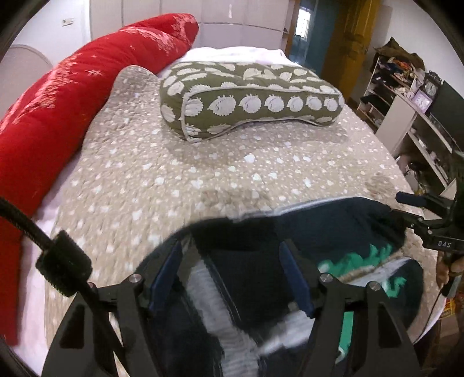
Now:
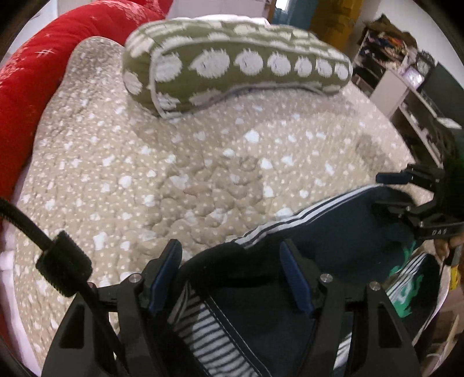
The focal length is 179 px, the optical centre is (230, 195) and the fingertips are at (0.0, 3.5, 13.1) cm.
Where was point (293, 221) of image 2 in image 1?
[269, 213]
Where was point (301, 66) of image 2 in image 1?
[292, 103]
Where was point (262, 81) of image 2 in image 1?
[262, 116]
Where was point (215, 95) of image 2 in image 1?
[226, 127]
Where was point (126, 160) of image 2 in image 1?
[160, 167]
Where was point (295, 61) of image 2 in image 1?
[288, 99]
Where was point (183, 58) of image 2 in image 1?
[204, 101]
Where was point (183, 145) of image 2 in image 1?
[201, 161]
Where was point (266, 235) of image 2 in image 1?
[247, 217]
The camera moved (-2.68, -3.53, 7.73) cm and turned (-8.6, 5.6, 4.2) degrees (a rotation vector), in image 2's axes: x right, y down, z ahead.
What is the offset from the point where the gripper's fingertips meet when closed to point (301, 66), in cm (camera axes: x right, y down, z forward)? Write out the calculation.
In image 1: (292, 103)
Lens distortion: too large to triangulate
Estimated depth: about 19.8 cm
Right of the camera: about 10.4 cm
Down from the camera: about -19.1 cm
Offset = (right, down, depth) - fingertips = (10.4, -19.1, 19.8) - (0.0, 3.5, 13.1) = (10.4, -22.6, 6.7) cm
Is that point where the fingertips would close? no
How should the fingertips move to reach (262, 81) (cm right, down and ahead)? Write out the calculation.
In image 1: (262, 116)
Lens distortion: too large to triangulate
Estimated depth: about 20.6 cm
Right of the camera: about 4.4 cm
Down from the camera: about -15.7 cm
Offset = (right, down, depth) - fingertips = (4.4, -15.7, 20.6) - (0.0, 3.5, 13.1) = (4.4, -19.2, 7.5) cm
Is that point where the fingertips would close? no
